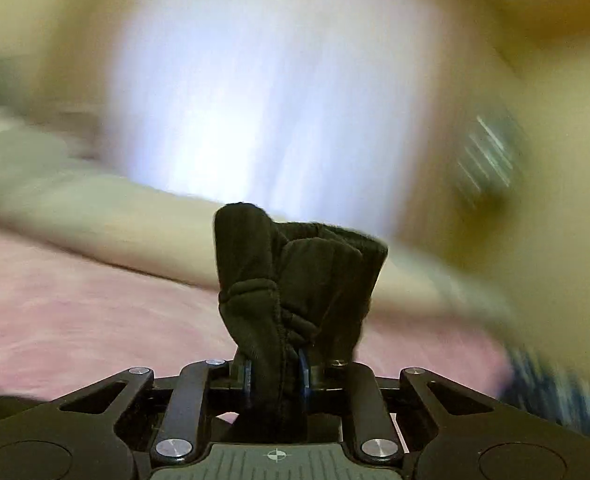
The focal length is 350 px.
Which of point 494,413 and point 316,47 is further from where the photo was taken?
point 316,47

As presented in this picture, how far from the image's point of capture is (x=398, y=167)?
75.94 inches

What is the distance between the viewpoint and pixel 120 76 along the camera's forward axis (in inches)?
65.16

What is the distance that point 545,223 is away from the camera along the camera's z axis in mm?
1508

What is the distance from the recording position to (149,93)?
1.71 metres

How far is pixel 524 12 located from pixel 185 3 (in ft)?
6.64

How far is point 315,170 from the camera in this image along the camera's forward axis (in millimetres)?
1916

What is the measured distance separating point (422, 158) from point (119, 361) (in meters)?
1.96

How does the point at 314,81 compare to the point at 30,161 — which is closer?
the point at 30,161

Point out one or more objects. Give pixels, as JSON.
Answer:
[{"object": "bright curtained window", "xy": [268, 69]}, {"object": "blue patterned garment", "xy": [558, 393]}]

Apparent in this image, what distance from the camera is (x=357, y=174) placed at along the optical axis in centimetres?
193.3

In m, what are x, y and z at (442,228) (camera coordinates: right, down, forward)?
(0.904, -0.082, 2.027)

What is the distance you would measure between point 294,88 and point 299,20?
400mm

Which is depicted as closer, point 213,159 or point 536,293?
point 536,293

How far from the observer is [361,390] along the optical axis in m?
0.08

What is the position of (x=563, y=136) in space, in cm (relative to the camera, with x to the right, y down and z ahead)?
(144.7, -57.8, 142.5)

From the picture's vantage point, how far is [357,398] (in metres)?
0.08

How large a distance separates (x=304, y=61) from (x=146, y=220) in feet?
4.71
